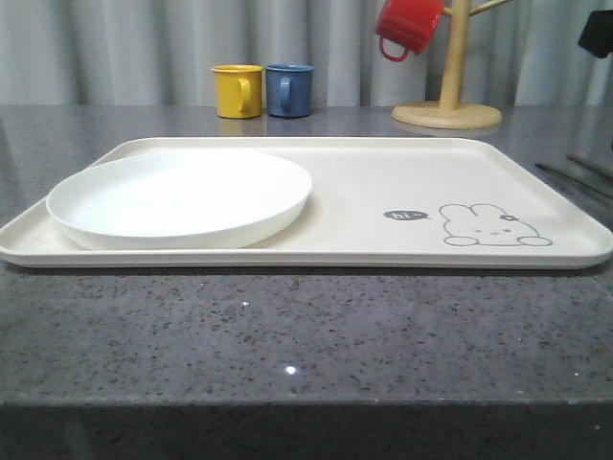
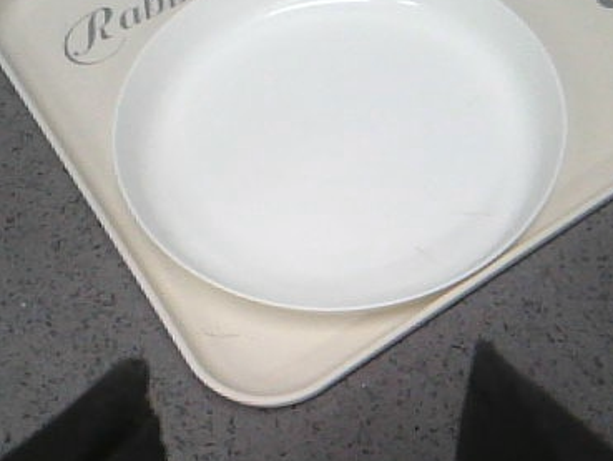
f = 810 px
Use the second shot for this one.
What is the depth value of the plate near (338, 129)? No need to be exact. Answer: approximately 35 cm
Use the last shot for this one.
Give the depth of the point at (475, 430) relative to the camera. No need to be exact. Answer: approximately 12 cm
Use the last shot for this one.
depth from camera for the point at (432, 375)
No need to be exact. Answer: approximately 29 cm
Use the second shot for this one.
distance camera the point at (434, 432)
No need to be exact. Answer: approximately 28 cm
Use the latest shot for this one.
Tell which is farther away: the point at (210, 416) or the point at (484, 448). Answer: the point at (210, 416)
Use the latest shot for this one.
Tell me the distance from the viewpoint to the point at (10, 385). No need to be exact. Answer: approximately 30 cm
